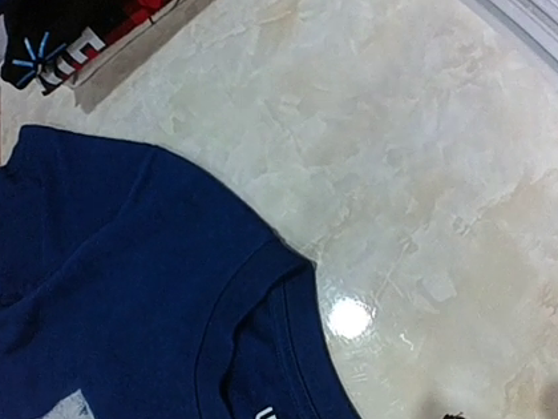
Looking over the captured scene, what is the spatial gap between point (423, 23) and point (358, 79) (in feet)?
0.18

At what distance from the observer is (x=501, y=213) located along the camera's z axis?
0.673 feet

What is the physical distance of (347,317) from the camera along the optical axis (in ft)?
0.74

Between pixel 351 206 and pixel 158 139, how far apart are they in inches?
6.07

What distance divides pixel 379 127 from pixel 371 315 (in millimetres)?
102

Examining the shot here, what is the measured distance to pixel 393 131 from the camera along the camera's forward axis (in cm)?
24.1

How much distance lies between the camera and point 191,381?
25.0cm

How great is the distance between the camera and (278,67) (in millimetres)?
286

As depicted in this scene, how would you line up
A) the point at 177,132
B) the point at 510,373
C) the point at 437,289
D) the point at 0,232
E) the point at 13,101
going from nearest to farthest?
the point at 510,373 < the point at 437,289 < the point at 177,132 < the point at 0,232 < the point at 13,101

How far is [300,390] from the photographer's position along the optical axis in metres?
0.22

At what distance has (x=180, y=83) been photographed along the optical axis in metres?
0.32

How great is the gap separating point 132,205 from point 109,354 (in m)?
0.10

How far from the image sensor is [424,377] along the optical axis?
201mm

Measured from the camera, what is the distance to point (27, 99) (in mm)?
426

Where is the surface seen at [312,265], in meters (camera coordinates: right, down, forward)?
(0.018, 0.030, 0.241)

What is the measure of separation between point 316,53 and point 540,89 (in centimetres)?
13.8

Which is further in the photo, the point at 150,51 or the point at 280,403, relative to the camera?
the point at 150,51

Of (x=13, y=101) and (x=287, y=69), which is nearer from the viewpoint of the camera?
(x=287, y=69)

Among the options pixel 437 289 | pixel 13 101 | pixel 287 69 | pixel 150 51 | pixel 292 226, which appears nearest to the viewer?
pixel 437 289

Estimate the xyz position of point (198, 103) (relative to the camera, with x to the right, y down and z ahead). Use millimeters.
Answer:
(-56, -74, 308)

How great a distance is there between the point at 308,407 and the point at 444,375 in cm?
7.1

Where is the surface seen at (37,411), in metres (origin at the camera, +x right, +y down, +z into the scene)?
(-0.194, 0.161, 0.304)

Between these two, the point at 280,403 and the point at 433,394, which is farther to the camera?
the point at 280,403
